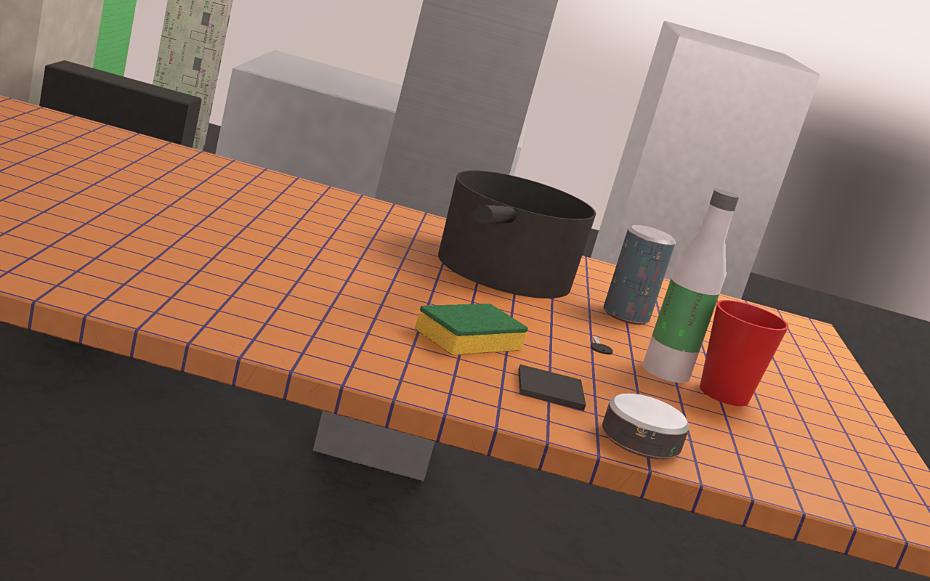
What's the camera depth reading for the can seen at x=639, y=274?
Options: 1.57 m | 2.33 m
1.57 m
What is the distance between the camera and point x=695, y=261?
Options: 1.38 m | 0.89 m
1.38 m
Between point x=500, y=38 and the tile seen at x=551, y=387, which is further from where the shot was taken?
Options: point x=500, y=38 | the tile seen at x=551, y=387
point x=500, y=38
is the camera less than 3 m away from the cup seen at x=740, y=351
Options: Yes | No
Yes
